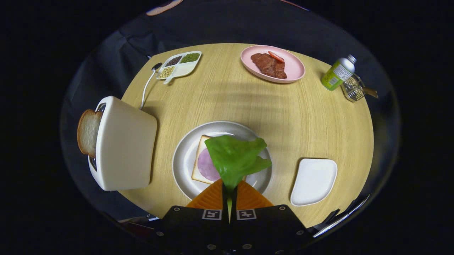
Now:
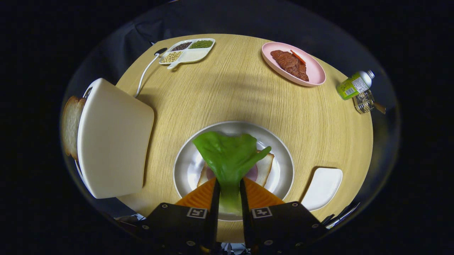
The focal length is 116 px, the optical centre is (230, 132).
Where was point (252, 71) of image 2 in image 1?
[233, 77]
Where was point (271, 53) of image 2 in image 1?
[251, 57]
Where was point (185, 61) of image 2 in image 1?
[178, 75]
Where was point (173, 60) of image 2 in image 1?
[168, 75]
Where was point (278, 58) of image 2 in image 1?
[257, 61]
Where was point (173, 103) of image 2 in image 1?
[171, 112]
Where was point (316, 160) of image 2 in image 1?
[302, 151]
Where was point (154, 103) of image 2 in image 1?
[156, 113]
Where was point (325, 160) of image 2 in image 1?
[312, 151]
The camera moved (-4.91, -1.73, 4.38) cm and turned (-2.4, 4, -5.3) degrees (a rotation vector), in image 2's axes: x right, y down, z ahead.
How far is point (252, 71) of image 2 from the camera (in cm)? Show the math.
In image 1: (233, 77)
Lens distortion: too large to triangulate
Depth ≈ 24.7 cm
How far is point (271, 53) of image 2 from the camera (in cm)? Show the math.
In image 1: (251, 57)
Lens distortion: too large to triangulate
Depth ≈ 25.4 cm
